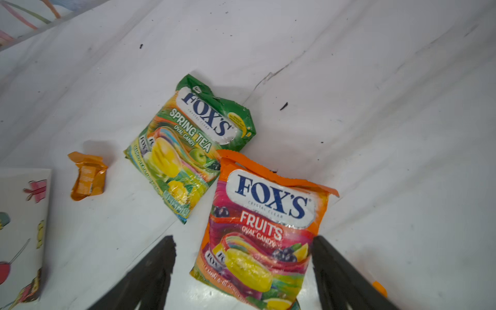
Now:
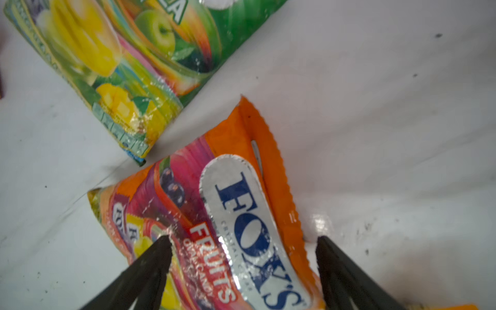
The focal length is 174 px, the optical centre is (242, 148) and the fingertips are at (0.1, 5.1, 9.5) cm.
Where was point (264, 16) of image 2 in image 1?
[244, 143]
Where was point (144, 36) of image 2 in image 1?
[192, 158]
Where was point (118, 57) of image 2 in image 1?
[180, 168]
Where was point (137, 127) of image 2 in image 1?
[185, 200]
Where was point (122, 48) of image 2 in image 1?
[182, 164]
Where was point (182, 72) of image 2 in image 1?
[209, 171]
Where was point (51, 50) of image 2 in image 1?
[147, 167]
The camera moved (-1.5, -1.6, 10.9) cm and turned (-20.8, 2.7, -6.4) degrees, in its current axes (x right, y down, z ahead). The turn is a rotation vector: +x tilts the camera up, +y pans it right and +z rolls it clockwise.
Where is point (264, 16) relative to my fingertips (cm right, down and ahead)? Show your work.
Same point in image 1: (244, 143)
Lens distortion: small, but non-square pixels can throw off triangulation
Depth by eye ≈ 9.5 cm
Right of the camera ≈ 1.2 cm
Down from the camera ≈ -6.7 cm
From the fingertips = (right, down, depth) - fingertips = (1.2, -6.7, 9.5) - (0.1, 5.1, 9.5) = (1.1, -11.8, 0.0) cm
Would closing now pinch that exact spot? no
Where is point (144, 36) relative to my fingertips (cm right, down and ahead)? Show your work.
Same point in image 1: (192, 158)
Lens distortion: small, but non-square pixels can throw off triangulation
Depth by eye ≈ 9.4 cm
Right of the camera ≈ -5.3 cm
Down from the camera ≈ -5.7 cm
From the fingertips = (right, down, depth) - fingertips = (-5.3, -5.7, 9.4) - (0.1, 5.1, 9.5) = (-5.4, -10.8, -0.1) cm
Would closing now pinch that exact spot? no
